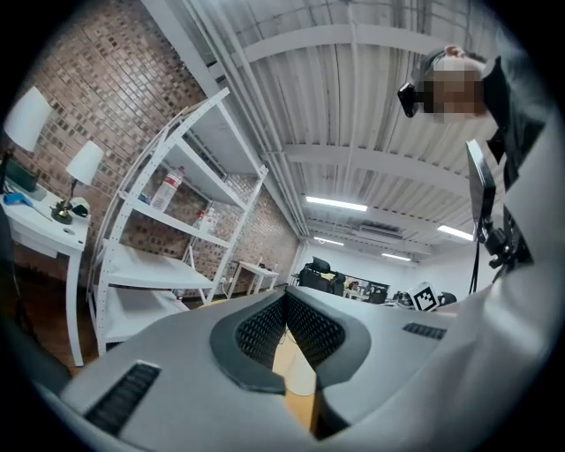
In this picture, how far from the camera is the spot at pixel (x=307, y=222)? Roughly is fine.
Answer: Estimated at 4.7 m.
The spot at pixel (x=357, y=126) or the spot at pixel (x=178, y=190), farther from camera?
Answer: It's the spot at pixel (x=357, y=126).
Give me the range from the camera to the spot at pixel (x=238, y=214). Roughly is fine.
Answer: That's 2.1 m.
